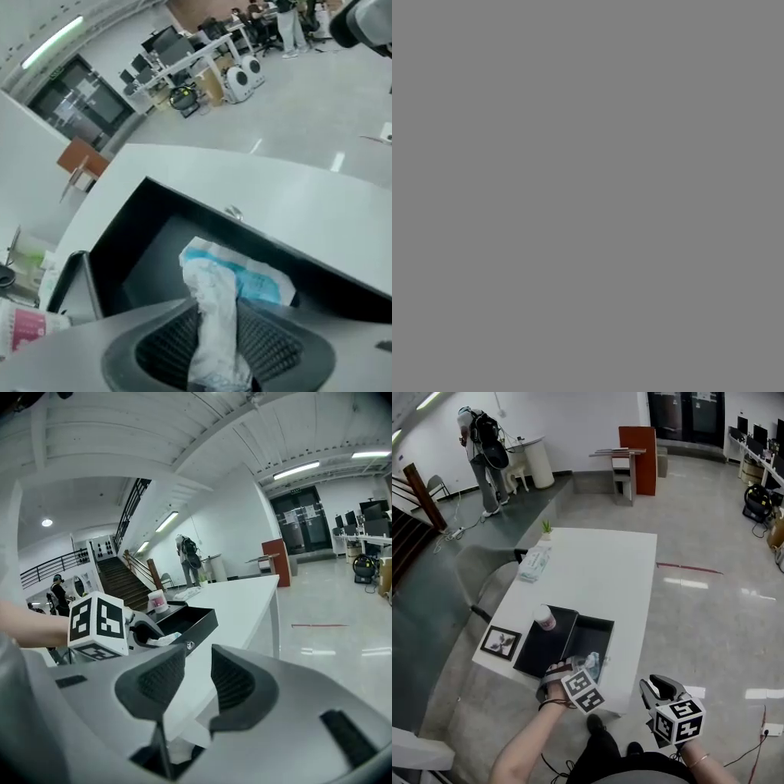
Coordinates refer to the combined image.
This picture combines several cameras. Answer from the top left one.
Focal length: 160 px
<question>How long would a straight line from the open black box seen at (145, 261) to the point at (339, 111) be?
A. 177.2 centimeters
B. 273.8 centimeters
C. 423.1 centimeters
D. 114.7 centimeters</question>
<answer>A</answer>
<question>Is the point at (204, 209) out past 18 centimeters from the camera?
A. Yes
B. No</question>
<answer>B</answer>
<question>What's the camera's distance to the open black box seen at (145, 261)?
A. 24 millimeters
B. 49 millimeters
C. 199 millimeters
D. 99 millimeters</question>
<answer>C</answer>
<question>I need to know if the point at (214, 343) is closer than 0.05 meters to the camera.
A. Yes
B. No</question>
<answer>B</answer>
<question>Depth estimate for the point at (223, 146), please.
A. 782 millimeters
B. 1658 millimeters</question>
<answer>B</answer>
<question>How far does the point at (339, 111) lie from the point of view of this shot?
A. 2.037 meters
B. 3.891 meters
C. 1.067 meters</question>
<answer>C</answer>
